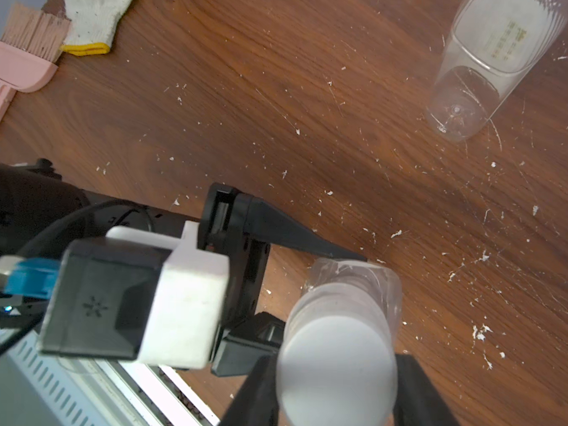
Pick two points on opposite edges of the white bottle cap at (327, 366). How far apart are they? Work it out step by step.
True span ≈ 3.5 cm
Edge pixels: (277, 366), (395, 366)
Span in pixels = 395 - 277 = 118 px
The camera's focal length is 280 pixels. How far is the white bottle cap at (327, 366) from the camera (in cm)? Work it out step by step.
Depth = focal length · true span / span in pixels = 280 · 3.5 / 118 = 8.3 cm
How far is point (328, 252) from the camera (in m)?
0.177
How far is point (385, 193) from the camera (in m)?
0.313
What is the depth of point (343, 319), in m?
0.084
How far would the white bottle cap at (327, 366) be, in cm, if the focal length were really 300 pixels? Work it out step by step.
Depth = focal length · true span / span in pixels = 300 · 3.5 / 118 = 8.9 cm
